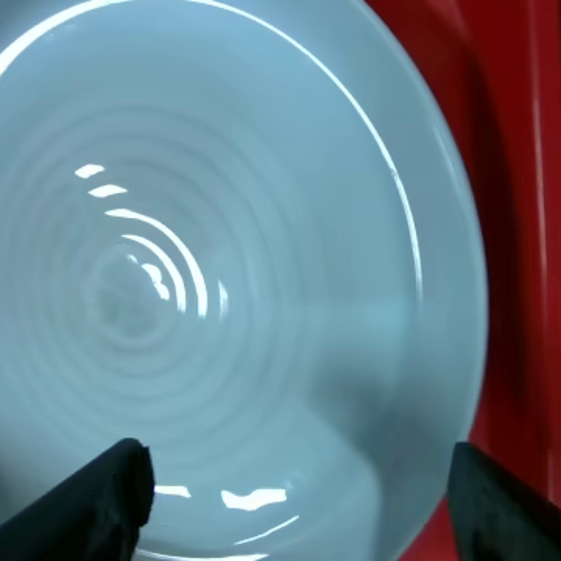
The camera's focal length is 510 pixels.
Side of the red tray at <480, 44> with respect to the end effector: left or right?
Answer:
right
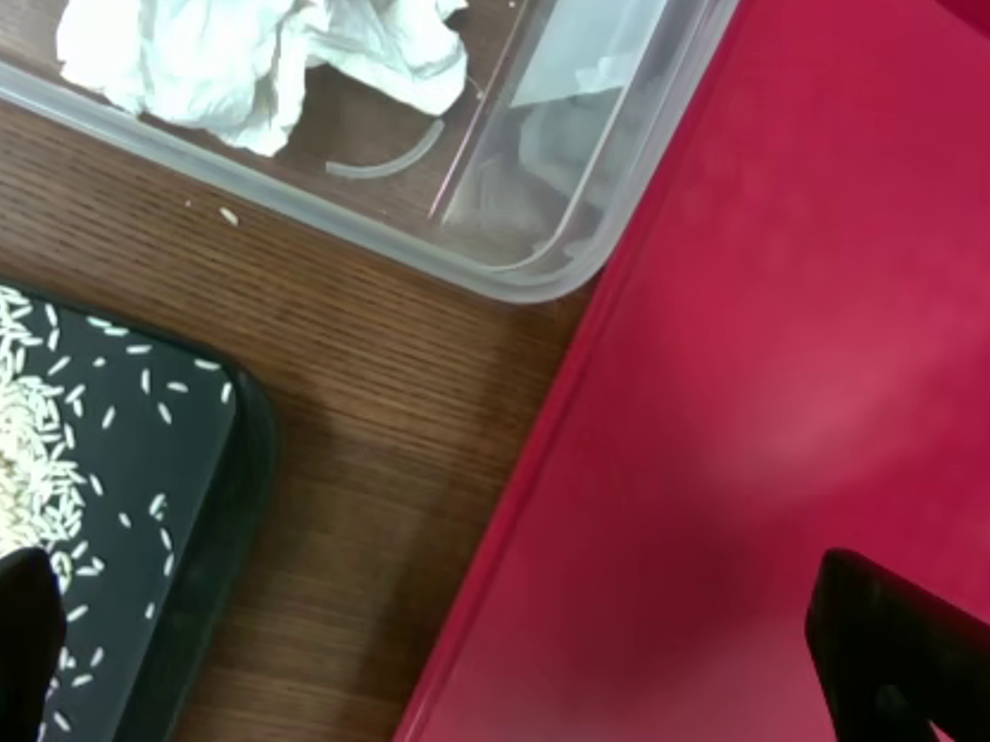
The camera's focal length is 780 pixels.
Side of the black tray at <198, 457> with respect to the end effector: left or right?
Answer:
left
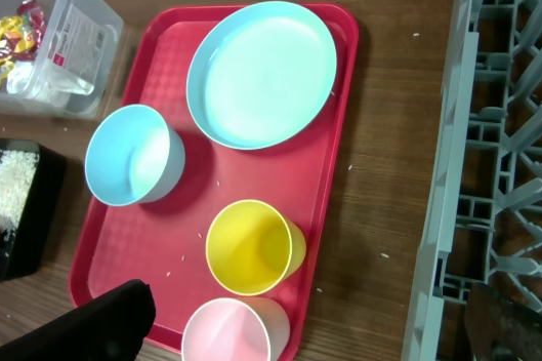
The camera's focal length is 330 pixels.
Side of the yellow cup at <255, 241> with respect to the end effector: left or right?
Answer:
left
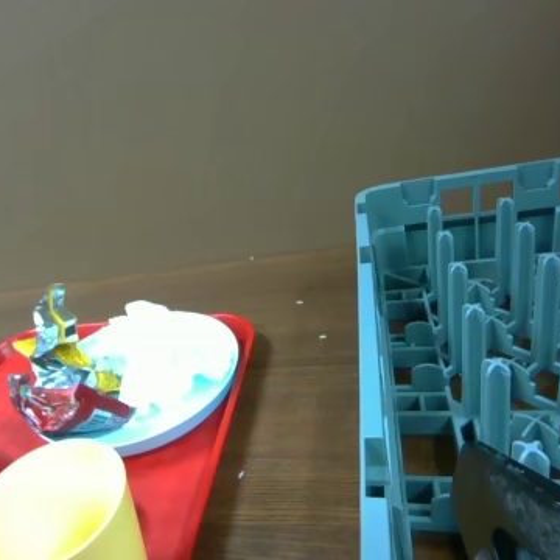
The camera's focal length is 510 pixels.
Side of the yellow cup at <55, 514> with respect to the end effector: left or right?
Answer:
left
